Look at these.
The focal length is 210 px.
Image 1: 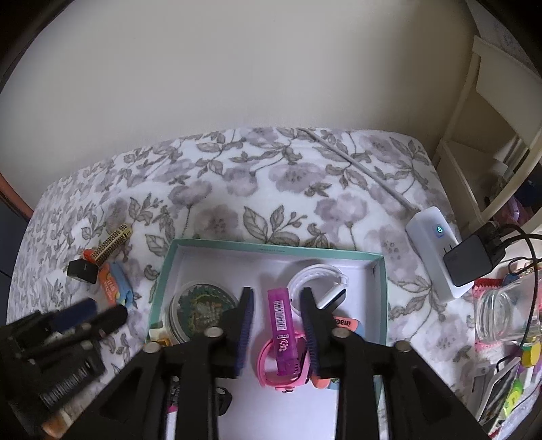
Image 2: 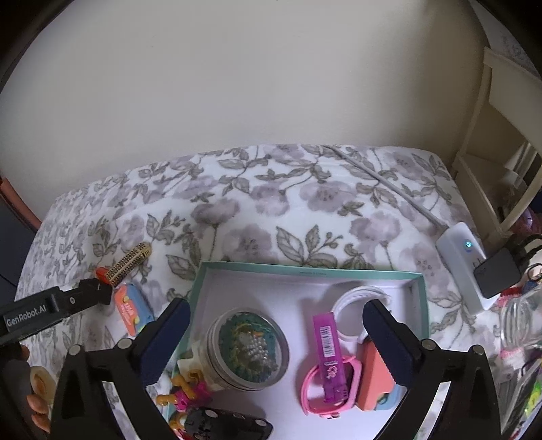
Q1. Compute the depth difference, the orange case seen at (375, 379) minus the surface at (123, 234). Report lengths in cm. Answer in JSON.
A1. {"result_cm": -16.1}

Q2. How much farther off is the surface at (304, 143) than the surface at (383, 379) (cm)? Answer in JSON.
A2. {"result_cm": 23.1}

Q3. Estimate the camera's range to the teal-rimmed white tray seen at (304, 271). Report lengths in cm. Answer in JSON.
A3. {"result_cm": 19.9}

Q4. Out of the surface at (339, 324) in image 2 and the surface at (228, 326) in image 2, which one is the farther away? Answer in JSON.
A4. {"result": "surface at (339, 324) in image 2"}

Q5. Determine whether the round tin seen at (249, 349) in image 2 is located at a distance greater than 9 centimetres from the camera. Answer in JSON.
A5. {"result": true}

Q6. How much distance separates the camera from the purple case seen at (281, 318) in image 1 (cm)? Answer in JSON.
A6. {"result_cm": 17.2}

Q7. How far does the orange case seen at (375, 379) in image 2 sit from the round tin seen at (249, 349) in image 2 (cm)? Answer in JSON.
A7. {"result_cm": 11.1}

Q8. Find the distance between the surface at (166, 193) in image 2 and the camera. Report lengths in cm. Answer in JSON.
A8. {"result_cm": 32.7}

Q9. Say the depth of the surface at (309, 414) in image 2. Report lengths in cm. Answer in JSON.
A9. {"result_cm": 14.0}

